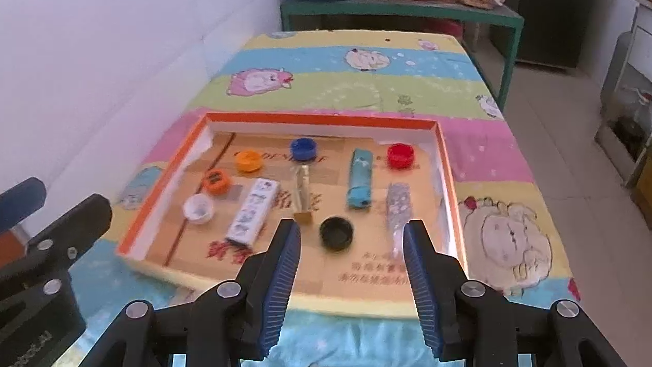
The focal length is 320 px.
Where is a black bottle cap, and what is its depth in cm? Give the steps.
Location: (335, 230)
Endpoints: (319, 233), (352, 233)
Apparent size = 352 - 319 = 33 px
Physical size ≈ 2.9 cm
Distance = focal length × physical size / apparent size = 320 × 2.9 / 33 = 28.1 cm
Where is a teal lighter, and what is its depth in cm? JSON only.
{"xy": [358, 198], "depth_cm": 29.9}
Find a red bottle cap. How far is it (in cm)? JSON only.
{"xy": [401, 153], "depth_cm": 37.0}
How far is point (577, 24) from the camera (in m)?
1.64
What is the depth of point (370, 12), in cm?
96.0
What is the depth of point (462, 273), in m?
0.09
